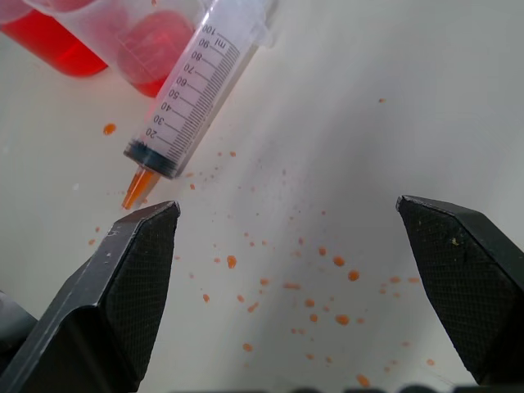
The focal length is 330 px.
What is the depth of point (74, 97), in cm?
26.0
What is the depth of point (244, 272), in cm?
19.2
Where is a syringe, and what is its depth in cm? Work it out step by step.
Pixel: (232, 26)
Endpoints: (164, 85), (210, 112)
Size in pixels = √((210 - 164)² + (112 - 85)²) = 53 px
Physical size ≈ 3.5 cm
Depth = focal length × physical size / size in pixels = 330 × 3.5 / 53 = 21.8 cm
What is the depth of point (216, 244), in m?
0.20
